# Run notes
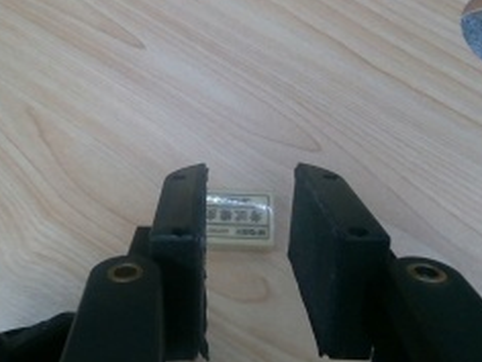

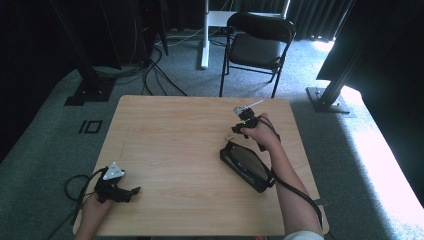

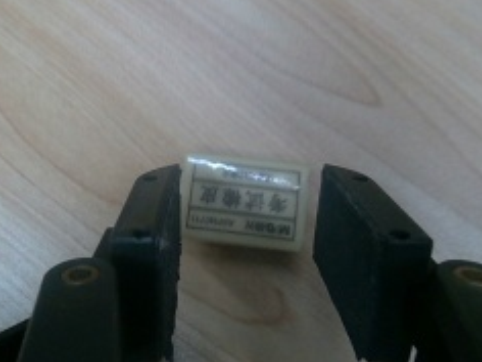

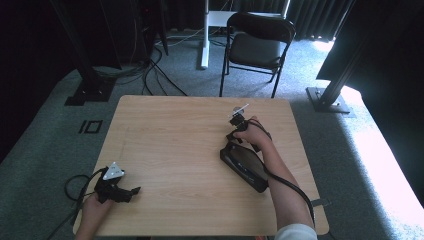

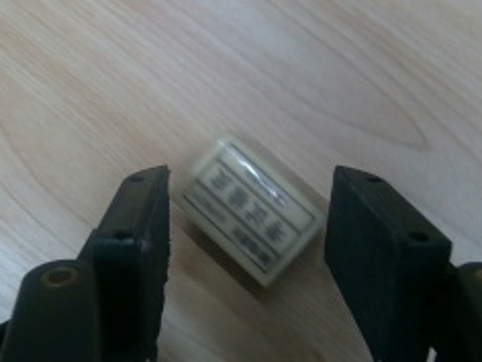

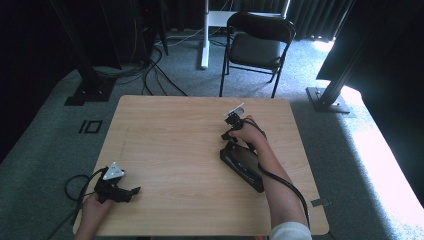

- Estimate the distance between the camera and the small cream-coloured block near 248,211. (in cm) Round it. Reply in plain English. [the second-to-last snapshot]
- Around 11 centimetres.
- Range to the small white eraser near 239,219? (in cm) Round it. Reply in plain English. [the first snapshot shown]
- It's about 17 centimetres away.
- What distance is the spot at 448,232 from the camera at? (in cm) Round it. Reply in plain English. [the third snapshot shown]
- The depth is 12 centimetres.
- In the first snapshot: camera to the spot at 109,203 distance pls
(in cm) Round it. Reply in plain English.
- Looks like 19 centimetres.
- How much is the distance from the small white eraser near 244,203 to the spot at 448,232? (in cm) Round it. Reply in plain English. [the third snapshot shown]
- They're about 6 centimetres apart.
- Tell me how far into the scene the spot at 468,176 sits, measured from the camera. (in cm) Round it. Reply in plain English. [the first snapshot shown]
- Its depth is about 19 centimetres.
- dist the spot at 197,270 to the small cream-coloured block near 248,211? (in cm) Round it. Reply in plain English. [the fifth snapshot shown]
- Somewhere around 2 centimetres.
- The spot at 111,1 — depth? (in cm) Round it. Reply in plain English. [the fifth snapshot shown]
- That's 13 centimetres.
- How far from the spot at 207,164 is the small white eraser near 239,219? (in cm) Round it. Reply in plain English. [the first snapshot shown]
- roughly 3 centimetres
